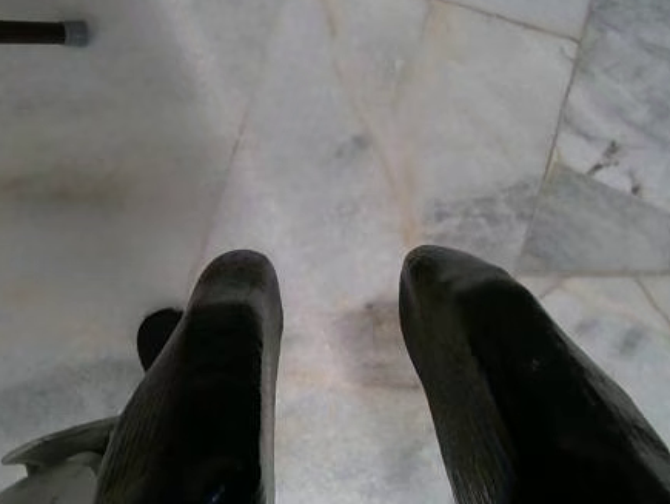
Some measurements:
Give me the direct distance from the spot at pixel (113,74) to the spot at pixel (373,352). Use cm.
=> The Euclidean distance from the spot at pixel (113,74) to the spot at pixel (373,352) measures 40.5 cm.
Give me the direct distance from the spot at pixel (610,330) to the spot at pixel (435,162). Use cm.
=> The Euclidean distance from the spot at pixel (610,330) to the spot at pixel (435,162) measures 26.5 cm.
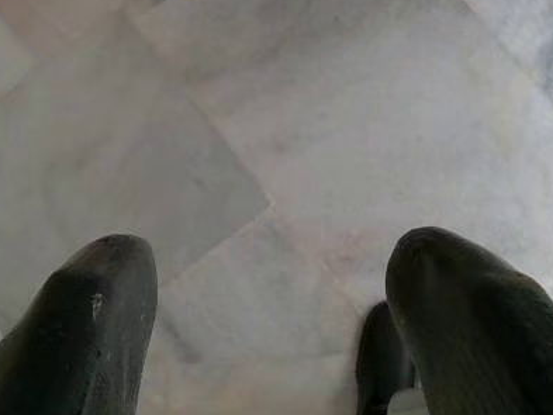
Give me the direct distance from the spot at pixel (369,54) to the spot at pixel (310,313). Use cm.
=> The Euclidean distance from the spot at pixel (369,54) to the spot at pixel (310,313) measures 32.4 cm.
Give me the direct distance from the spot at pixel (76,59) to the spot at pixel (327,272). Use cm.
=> The Euclidean distance from the spot at pixel (76,59) to the spot at pixel (327,272) measures 42.6 cm.
